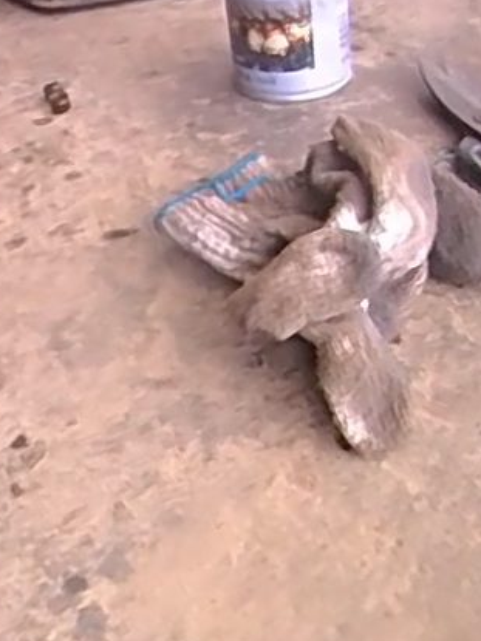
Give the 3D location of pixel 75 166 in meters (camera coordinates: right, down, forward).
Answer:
(-0.079, -0.075, 0.438)

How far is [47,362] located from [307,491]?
0.355 ft

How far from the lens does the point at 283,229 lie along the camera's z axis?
0.319 metres

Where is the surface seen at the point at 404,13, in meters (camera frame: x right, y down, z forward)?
(0.110, -0.207, 0.590)

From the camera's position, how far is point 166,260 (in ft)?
1.196

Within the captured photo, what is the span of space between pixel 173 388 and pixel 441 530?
10.0 centimetres

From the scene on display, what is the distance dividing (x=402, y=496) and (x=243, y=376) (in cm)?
7.1

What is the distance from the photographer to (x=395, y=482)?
261 millimetres

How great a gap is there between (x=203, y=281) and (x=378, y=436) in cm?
11.0

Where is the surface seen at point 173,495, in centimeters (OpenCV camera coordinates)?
(-1.9, 4.9, 26.3)

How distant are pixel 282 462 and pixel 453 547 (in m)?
0.056

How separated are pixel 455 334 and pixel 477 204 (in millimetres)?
50

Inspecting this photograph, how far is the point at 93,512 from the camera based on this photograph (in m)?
0.260

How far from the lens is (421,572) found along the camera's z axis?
0.776 ft

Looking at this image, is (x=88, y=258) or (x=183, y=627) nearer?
(x=183, y=627)

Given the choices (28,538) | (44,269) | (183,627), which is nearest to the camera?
(183,627)

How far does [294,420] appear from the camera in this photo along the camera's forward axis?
0.284 m

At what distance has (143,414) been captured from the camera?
0.956 feet

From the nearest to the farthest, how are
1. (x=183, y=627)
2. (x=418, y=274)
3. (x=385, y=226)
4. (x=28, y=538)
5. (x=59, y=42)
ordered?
(x=183, y=627), (x=28, y=538), (x=385, y=226), (x=418, y=274), (x=59, y=42)

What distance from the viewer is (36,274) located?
0.362 m

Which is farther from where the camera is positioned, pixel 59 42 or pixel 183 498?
pixel 59 42

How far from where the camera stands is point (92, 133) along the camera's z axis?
18.42 inches

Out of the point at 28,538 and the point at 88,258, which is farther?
the point at 88,258
